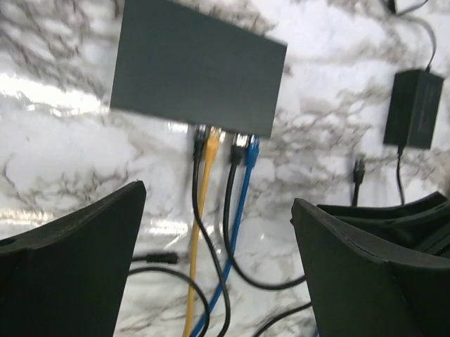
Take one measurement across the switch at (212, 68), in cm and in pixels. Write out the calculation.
True span ≈ 15.6 cm
Edges: (118, 50), (280, 81)
Span in pixels = √((280 - 118)² + (81 - 50)²) = 165 px
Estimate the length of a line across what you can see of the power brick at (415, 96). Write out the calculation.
True span ≈ 10.3 cm
Edges: (406, 147), (420, 69)
Span in pixels = √((420 - 406)² + (147 - 69)²) = 79 px
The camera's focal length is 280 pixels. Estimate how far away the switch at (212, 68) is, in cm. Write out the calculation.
Distance = focal length · true span / span in pixels = 280 · 15.6 / 165 = 26.5 cm
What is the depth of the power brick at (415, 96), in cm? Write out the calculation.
Distance = focal length · true span / span in pixels = 280 · 10.3 / 79 = 36.5 cm
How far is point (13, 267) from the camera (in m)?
0.062
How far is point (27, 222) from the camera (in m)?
0.232
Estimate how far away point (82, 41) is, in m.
0.230
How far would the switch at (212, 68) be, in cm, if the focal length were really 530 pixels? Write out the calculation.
Distance = focal length · true span / span in pixels = 530 · 15.6 / 165 = 50.1 cm
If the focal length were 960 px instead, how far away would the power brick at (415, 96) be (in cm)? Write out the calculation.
Distance = focal length · true span / span in pixels = 960 · 10.3 / 79 = 125.2 cm
